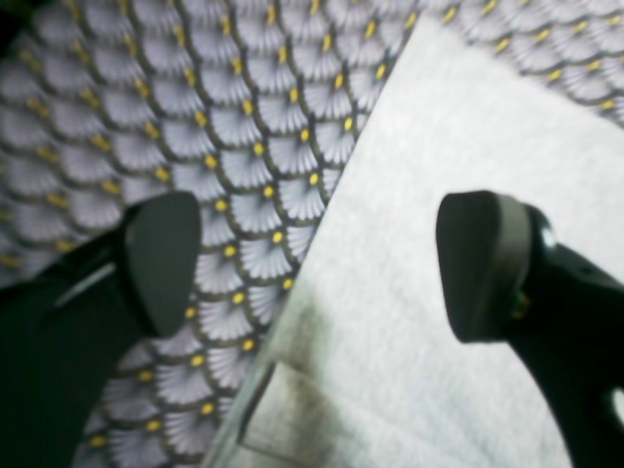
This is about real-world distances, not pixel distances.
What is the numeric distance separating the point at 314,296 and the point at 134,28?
0.191m

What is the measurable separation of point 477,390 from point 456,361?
0.068 feet

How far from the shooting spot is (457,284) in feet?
0.278

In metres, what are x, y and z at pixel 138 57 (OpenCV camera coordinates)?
(-0.102, -0.104, 0.210)

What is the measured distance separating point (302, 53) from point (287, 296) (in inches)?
5.73

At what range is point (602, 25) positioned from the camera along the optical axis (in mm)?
227

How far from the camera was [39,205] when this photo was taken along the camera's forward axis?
0.199m

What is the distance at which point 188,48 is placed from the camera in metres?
0.212

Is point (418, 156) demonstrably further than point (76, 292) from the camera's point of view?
Yes

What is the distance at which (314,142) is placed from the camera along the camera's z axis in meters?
0.209

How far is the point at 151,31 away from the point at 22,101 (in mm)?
83

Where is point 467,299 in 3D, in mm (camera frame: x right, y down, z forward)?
(36, 15, 80)

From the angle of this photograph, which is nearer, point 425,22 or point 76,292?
point 76,292

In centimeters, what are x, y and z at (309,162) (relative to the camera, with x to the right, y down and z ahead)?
(-0.2, -4.2, 20.8)

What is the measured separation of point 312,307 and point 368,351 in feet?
0.132

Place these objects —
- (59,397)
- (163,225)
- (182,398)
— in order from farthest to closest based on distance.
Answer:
(182,398)
(163,225)
(59,397)

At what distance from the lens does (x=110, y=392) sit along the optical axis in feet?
0.629

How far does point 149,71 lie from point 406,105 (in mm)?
154

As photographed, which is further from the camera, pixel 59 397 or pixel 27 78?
pixel 27 78

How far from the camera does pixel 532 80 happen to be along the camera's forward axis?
8.66 inches

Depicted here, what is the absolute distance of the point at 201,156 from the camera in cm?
20.6

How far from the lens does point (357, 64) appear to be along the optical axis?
21.5 centimetres

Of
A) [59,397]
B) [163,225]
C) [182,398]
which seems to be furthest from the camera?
[182,398]
